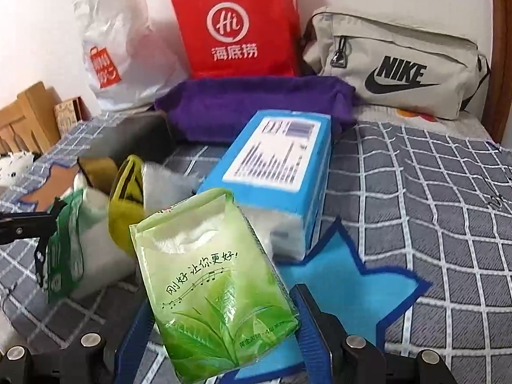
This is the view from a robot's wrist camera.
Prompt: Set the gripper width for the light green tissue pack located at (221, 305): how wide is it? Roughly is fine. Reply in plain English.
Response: The real width of the light green tissue pack located at (221, 305) is roughly 5 cm.

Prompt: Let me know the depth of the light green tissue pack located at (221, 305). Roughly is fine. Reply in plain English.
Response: From where the picture was taken, the light green tissue pack located at (221, 305) is about 9 cm away.

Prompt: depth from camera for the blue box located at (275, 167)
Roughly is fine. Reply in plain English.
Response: The blue box located at (275, 167) lies at roughly 22 cm from the camera.

